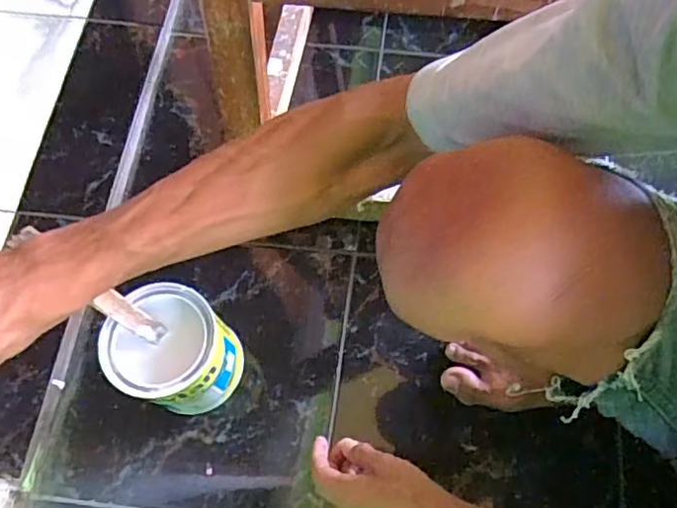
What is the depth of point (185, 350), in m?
0.543
